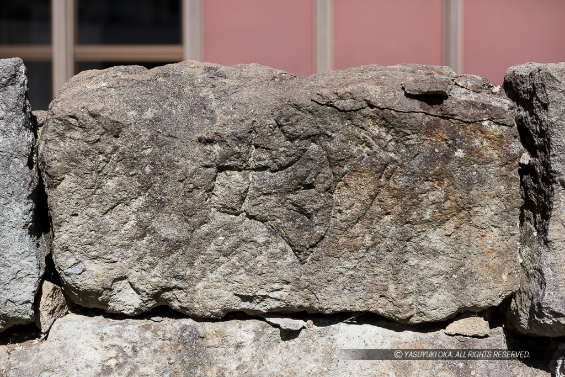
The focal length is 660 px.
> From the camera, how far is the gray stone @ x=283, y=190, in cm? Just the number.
100.3
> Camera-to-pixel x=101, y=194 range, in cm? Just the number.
99.6
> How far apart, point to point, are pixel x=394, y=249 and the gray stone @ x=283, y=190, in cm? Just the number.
19.4
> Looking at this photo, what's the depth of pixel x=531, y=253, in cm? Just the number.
103.3
